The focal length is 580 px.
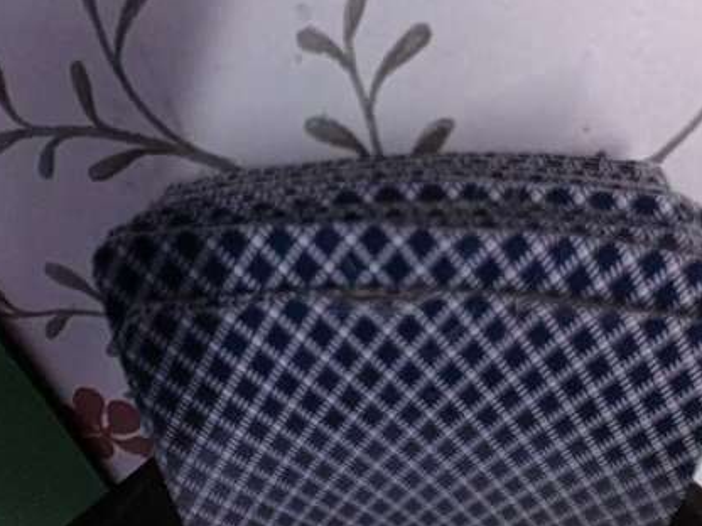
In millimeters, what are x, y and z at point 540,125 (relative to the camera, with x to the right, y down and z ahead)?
(23, -16, 64)

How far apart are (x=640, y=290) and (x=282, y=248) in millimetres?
33

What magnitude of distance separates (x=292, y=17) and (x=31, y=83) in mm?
36

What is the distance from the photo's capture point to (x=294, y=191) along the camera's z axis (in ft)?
0.201

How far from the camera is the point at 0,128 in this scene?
0.068 metres

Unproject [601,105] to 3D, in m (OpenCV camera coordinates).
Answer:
(0.030, -0.019, 0.062)

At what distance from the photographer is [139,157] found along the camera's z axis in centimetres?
6.9

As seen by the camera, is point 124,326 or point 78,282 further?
point 78,282

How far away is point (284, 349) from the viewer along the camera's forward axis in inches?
2.18

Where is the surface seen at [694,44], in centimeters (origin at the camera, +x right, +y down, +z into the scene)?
(4.1, -2.6, 5.7)

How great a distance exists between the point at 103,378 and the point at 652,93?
0.092 m

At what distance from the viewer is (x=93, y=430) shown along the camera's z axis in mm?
97

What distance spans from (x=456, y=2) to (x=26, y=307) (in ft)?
0.255

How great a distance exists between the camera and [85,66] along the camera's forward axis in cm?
6.3

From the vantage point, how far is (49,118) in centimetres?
6.7

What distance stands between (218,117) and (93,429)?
0.066 metres

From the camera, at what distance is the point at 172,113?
2.59 inches

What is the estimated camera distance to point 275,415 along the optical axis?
0.193 feet

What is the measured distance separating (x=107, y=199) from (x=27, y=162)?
1.3 cm
